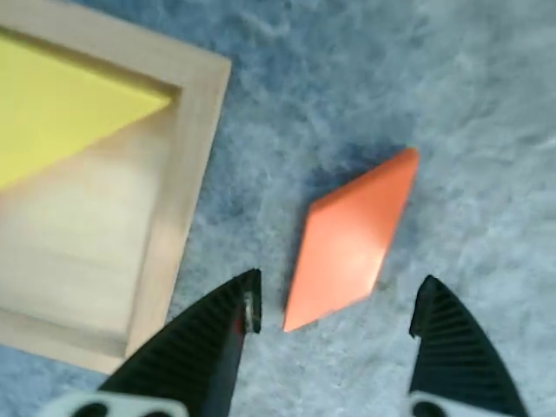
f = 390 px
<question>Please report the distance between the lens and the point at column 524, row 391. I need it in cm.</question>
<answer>15.3cm, roughly.</answer>
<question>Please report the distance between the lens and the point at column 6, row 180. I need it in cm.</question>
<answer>11.3cm, roughly.</answer>
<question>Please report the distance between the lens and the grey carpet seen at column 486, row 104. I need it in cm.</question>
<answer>10.8cm, roughly.</answer>
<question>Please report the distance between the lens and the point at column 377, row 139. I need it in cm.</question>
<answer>11.3cm, roughly.</answer>
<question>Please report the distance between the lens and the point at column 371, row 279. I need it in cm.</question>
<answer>12.5cm, roughly.</answer>
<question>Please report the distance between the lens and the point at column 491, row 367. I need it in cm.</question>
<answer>8.5cm, roughly.</answer>
